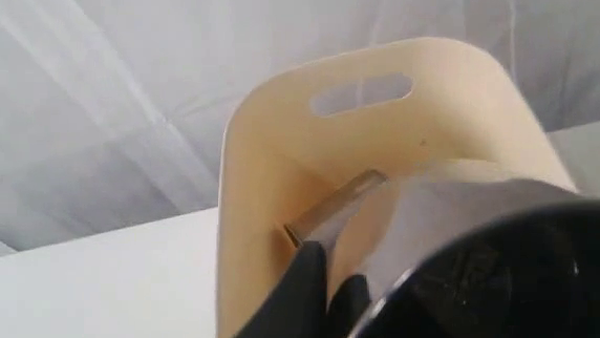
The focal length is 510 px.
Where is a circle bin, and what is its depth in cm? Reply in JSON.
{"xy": [287, 155], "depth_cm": 38.5}
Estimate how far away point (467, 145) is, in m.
0.374
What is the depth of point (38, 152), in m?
0.497
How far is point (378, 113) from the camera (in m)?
0.391
